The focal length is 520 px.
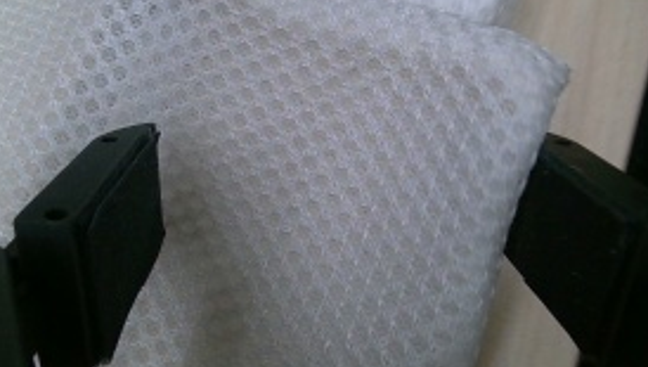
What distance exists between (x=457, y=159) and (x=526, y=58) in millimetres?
21

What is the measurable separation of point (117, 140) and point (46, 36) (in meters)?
0.041

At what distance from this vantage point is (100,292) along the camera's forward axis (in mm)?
70

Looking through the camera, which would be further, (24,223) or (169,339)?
(169,339)

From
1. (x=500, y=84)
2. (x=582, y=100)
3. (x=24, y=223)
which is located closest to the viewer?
(x=24, y=223)

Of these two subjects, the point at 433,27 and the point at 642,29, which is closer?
the point at 433,27

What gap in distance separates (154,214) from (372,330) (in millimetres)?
44

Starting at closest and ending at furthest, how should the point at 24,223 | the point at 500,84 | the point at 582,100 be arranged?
the point at 24,223
the point at 500,84
the point at 582,100

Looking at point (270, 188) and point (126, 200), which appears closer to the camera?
point (126, 200)

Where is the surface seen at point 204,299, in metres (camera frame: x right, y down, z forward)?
(-0.024, 0.023, 0.100)

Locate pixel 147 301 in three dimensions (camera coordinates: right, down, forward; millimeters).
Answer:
(-35, 24, 102)

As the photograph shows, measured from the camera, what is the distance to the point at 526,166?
90 millimetres

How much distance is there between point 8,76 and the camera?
11.0 cm

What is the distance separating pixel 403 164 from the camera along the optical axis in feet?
0.311

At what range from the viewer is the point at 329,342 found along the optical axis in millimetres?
96

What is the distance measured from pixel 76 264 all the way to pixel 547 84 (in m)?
0.079

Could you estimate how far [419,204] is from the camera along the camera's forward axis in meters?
0.094

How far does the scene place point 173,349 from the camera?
100 millimetres

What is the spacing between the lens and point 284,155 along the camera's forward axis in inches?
3.93

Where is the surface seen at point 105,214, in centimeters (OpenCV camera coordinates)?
(-3.1, 0.4, 7.2)

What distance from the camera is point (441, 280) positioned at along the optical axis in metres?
0.093

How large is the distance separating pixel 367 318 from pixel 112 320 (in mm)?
44

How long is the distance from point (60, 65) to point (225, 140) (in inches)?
1.61
